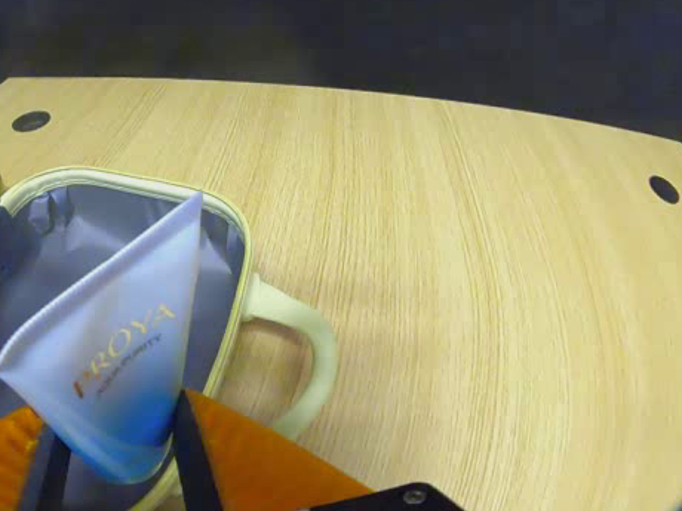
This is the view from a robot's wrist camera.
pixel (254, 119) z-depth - 54.2 cm
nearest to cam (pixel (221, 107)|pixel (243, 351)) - pixel (243, 351)
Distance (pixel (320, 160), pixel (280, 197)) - 7.8 cm
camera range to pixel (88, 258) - 35.7 cm
